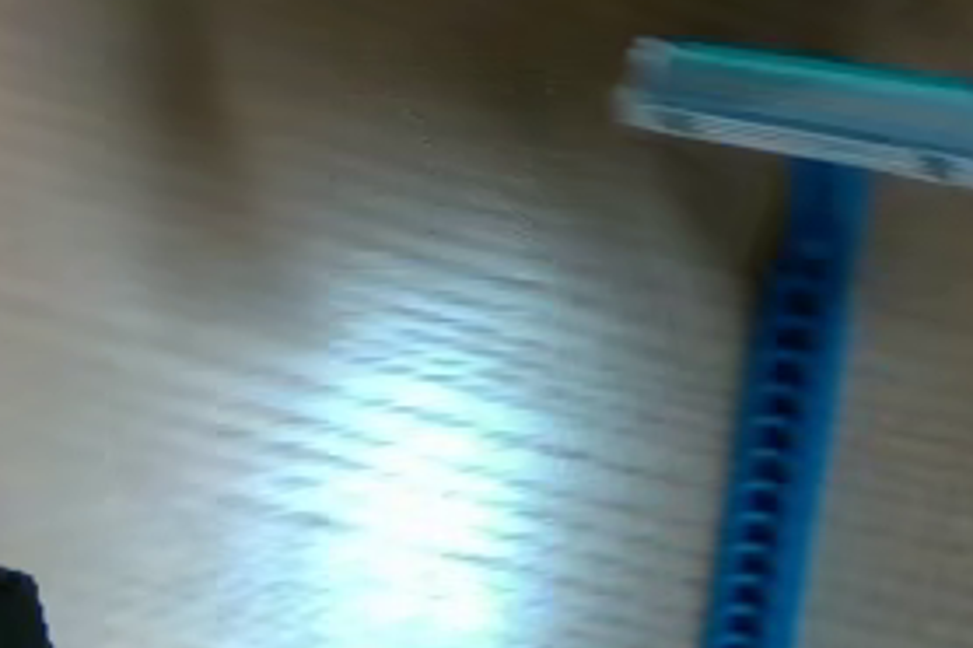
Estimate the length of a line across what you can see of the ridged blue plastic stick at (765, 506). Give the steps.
Actual size ~ 1.2 cm
Opposite edges: (731, 501), (814, 514)
Apparent size = sqrt((814 - 731)**2 + (514 - 501)**2) = 84 px
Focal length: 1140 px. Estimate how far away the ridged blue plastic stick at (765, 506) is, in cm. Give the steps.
Distance = focal length * actual size / apparent size = 1140 * 1.2 / 84 = 16.3 cm
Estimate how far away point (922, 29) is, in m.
0.143
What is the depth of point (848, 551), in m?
0.158
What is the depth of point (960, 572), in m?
0.159
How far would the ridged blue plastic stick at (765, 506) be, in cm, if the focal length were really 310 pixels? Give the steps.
Distance = focal length * actual size / apparent size = 310 * 1.2 / 84 = 4.4 cm
